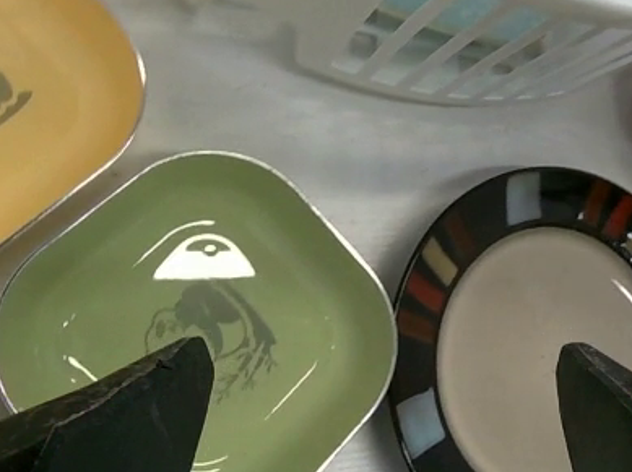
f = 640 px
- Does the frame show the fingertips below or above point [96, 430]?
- In the frame, the fingertips are above point [96, 430].
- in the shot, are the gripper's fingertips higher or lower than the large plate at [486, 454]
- In the shot, the gripper's fingertips appear higher than the large plate at [486, 454].
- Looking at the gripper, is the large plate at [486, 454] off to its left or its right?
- Right, no doubt.
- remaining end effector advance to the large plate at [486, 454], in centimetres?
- Looks like 6.1 cm.
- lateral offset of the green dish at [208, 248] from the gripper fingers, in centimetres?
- 8.7 cm left, more or less.
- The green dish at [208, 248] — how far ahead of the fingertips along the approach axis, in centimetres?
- 11.9 cm from the fingertips.
